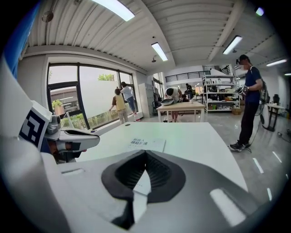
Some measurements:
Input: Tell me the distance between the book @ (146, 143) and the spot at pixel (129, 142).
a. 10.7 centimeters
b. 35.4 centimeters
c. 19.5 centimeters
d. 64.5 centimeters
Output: a
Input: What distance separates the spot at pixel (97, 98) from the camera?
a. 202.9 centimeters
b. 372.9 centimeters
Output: a
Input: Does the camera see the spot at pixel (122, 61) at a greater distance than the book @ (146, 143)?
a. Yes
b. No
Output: a
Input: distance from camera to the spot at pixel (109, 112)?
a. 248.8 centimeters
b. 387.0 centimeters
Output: a
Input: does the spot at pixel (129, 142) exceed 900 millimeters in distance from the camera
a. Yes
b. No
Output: b
